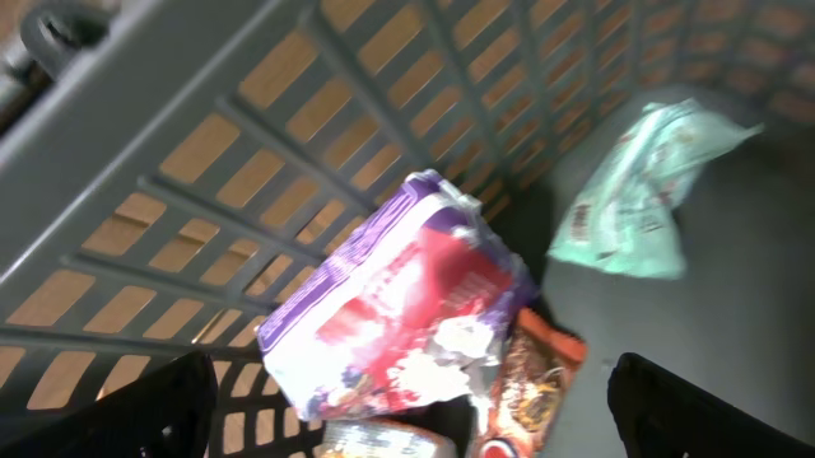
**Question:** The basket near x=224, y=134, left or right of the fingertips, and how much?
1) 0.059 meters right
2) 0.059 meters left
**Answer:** 2) 0.059 meters left

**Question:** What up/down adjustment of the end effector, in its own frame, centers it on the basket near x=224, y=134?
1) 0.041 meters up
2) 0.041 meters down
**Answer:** 1) 0.041 meters up

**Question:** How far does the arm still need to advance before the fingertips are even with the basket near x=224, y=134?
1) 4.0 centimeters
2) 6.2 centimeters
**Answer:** 2) 6.2 centimeters

